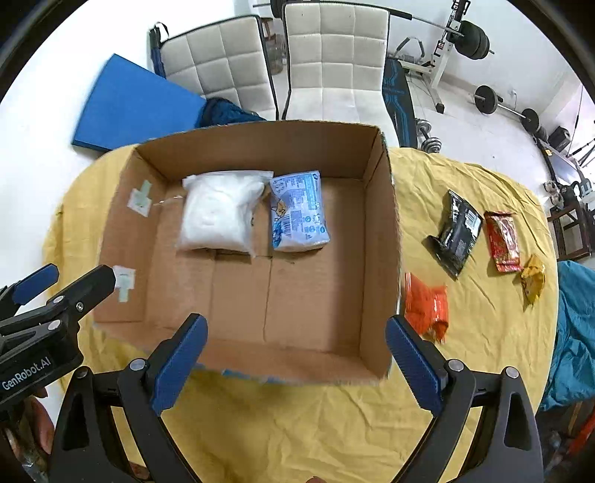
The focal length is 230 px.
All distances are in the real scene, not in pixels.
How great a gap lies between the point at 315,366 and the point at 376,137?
0.255 meters

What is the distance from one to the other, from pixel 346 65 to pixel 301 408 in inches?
42.75

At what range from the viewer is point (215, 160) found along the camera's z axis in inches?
11.22

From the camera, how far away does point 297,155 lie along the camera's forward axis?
0.899 feet

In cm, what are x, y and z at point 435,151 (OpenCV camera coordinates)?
(86.1, -61.9, 109.8)

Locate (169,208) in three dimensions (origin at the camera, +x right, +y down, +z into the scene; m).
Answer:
(-0.206, -0.075, 0.333)

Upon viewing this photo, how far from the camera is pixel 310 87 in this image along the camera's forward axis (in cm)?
80.6

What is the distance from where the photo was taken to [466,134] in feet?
4.065

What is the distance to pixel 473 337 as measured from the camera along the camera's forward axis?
0.858ft

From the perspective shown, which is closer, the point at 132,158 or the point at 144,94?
the point at 132,158

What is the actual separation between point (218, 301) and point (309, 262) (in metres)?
0.136

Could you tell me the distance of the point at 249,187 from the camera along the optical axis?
0.268 meters

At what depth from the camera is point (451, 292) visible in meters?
0.284

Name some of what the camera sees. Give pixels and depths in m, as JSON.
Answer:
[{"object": "yellow cloth", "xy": [298, 427], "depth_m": 0.253}]

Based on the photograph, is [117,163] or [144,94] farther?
[144,94]

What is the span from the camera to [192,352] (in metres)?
0.091

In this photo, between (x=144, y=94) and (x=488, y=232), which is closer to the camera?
(x=488, y=232)

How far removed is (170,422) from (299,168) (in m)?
0.441
